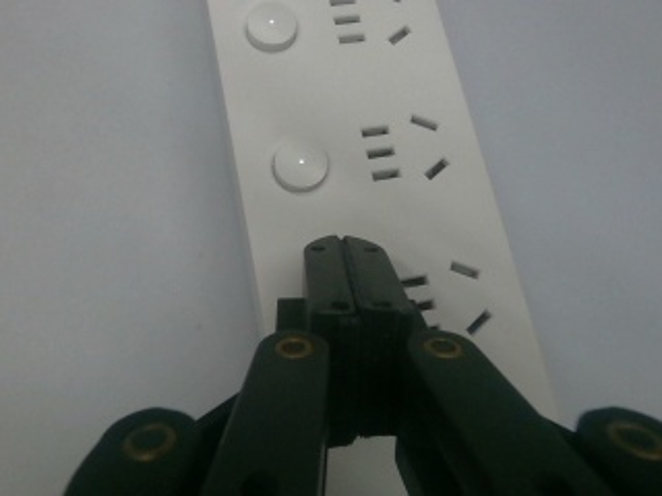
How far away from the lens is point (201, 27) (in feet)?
0.512

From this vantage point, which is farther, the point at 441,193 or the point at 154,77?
the point at 154,77

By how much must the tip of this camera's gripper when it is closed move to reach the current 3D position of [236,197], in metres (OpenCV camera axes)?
(-0.023, -0.020, 0.004)

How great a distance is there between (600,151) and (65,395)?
0.198 metres

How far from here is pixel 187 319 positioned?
5.21 inches

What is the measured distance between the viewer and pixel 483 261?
0.383 feet

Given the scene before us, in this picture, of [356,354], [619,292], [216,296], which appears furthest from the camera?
[619,292]

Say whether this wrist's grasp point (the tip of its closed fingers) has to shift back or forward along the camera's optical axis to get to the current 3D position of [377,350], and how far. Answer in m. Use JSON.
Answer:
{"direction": "back", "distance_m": 0.038}

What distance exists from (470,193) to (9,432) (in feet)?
0.464

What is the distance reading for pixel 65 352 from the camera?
123 millimetres

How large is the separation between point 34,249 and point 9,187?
22 mm

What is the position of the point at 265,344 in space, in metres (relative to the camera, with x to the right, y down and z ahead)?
(-0.011, 0.015, 0.071)

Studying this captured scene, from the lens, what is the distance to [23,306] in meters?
0.124

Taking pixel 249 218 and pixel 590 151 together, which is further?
pixel 590 151

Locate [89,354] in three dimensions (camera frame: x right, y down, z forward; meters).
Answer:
(-0.070, 0.031, 0.125)

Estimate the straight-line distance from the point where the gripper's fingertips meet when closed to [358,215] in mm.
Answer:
17

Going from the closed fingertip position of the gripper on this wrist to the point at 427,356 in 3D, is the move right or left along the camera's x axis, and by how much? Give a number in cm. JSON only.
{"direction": "right", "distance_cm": 1.6}

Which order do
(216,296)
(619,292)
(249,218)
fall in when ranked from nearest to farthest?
(249,218)
(216,296)
(619,292)

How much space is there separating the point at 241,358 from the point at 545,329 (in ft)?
0.323

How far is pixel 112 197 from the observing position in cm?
13.6

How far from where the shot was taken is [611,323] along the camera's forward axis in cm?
15.8

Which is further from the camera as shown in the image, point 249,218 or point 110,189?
point 110,189

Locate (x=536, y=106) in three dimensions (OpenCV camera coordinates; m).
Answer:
(0.076, -0.053, 0.174)

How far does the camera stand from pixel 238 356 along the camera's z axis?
133 mm

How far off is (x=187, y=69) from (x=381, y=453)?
0.134m

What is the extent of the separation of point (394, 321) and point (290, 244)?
43 mm

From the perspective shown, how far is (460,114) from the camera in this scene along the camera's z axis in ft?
0.414
